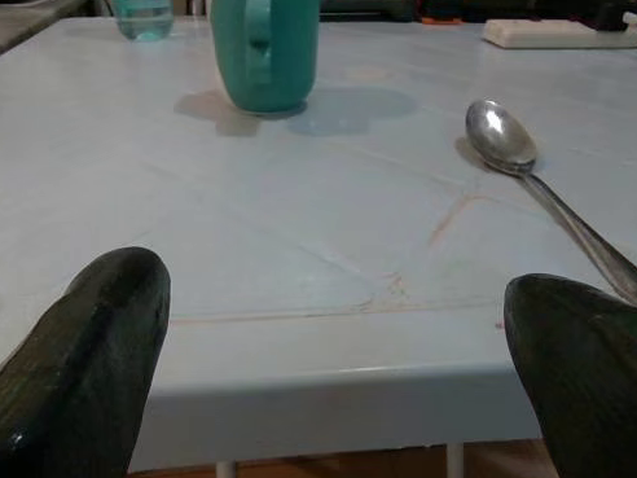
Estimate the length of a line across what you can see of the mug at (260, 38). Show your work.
Physical span ≈ 7.3 cm
Edge pixels: (212, 35), (318, 42)
Span in pixels = √((318 - 212)² + (42 - 35)²) = 106 px
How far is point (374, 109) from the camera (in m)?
0.407
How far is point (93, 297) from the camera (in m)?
0.077
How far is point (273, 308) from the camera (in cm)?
20.0
